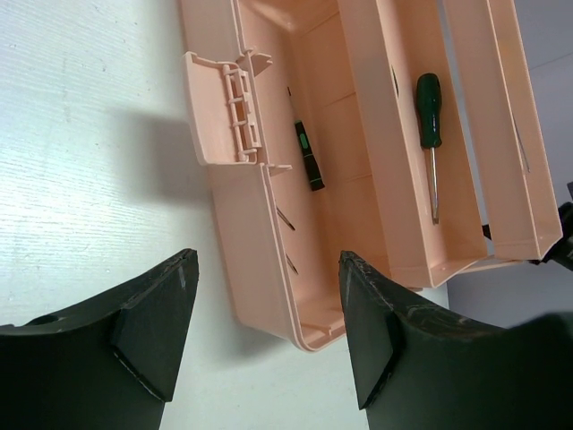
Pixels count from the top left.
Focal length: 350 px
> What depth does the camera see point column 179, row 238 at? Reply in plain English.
Estimated at 34.8cm.
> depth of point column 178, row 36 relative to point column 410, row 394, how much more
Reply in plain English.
It's 31.4cm farther away.
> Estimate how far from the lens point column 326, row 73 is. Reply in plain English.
47.4cm from the camera.
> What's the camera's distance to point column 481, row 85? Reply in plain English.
It's 39.7cm away.
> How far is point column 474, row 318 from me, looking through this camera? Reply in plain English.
Its depth is about 75.4cm.
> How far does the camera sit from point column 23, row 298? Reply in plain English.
Its depth is about 25.7cm.
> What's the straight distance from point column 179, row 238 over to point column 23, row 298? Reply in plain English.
Estimated: 13.4cm.
